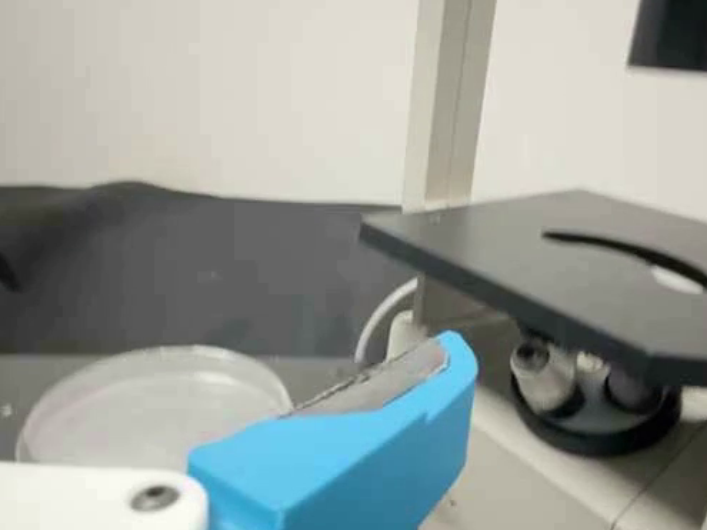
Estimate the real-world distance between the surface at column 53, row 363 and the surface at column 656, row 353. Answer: About 24.9 centimetres
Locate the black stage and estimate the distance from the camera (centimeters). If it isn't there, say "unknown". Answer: column 612, row 287, 24.2 centimetres
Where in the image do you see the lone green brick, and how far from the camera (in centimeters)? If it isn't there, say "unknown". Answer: unknown
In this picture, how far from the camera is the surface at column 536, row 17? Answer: About 100.9 centimetres
